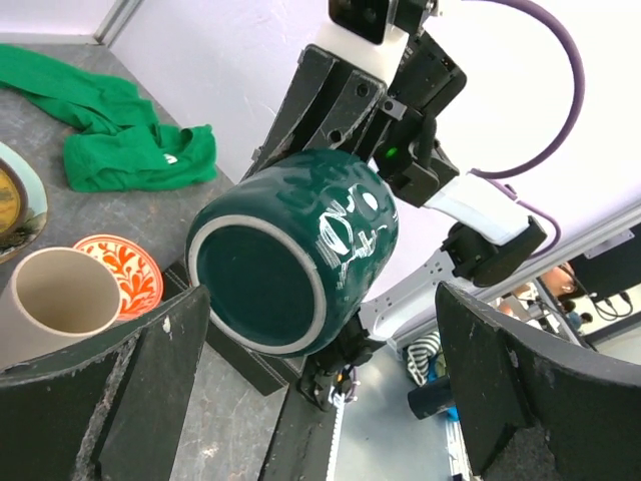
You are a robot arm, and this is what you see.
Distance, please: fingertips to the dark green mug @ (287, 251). Approximately 0.8 inches.
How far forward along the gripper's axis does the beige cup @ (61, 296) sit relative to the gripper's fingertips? 5.0 inches ahead.
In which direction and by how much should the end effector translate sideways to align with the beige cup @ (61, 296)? About 10.4 inches left.
